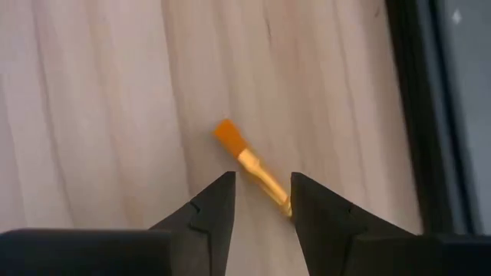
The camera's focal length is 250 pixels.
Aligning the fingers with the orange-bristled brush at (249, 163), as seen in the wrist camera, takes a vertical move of 0.1 cm up.
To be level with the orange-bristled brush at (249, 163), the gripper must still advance 1.6 cm.
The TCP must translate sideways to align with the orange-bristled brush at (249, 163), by 0.7 cm to the left.
